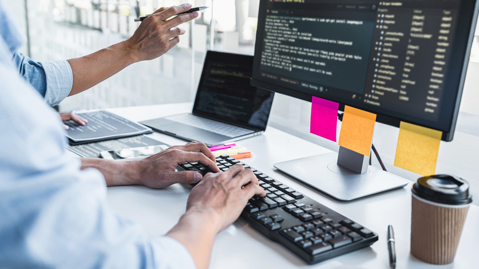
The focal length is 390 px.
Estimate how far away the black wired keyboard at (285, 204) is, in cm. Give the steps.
Endpoints: (216, 157), (374, 242)
Real size ≈ 28.6 cm
Size in pixels = √((374 − 216)² + (242 − 157)²) = 179 px
Distance from the camera = focal length × real size ÷ size in pixels = 390 × 28.6 ÷ 179 = 62.3 cm
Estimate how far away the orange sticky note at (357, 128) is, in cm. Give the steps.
Endpoints: (361, 109), (353, 151)
Real size ≈ 8.8 cm
Size in pixels = √((361 − 353)² + (151 − 109)²) = 43 px
Distance from the camera = focal length × real size ÷ size in pixels = 390 × 8.8 ÷ 43 = 79.8 cm
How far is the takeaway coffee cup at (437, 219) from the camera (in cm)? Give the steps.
Endpoints: (441, 174), (441, 265)
Real size ≈ 12.7 cm
Size in pixels = 265 − 174 = 91 px
Distance from the camera = focal length × real size ÷ size in pixels = 390 × 12.7 ÷ 91 = 54.4 cm
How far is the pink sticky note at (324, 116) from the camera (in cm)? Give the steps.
Endpoints: (325, 99), (323, 137)
Real size ≈ 8.8 cm
Size in pixels = √((325 − 323)² + (137 − 99)²) = 38 px
Distance from the camera = focal length × real size ÷ size in pixels = 390 × 8.8 ÷ 38 = 90.3 cm
